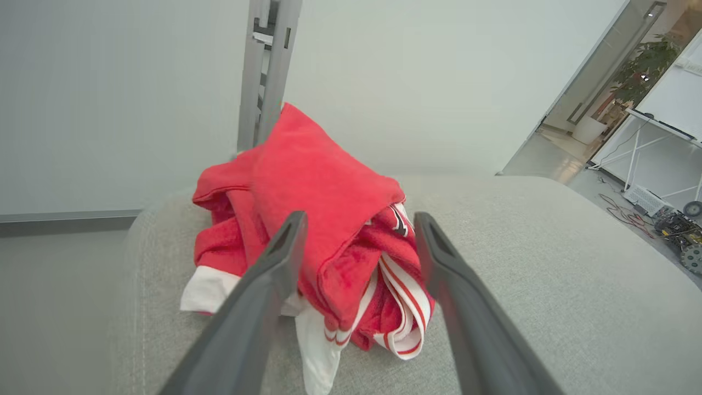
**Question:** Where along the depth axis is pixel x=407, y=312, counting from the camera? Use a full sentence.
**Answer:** Looking through the camera, pixel x=407, y=312 is about 18.3 centimetres away.

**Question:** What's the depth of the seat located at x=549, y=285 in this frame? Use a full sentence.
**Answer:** In this image, the depth of the seat located at x=549, y=285 is roughly 35.8 centimetres.

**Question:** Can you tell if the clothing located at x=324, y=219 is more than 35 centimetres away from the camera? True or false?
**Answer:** false

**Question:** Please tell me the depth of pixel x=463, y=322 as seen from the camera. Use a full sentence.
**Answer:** The photo places pixel x=463, y=322 at a depth of 6.6 centimetres.

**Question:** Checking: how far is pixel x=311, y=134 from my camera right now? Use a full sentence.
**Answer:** From the lens, pixel x=311, y=134 is about 19.9 centimetres away.

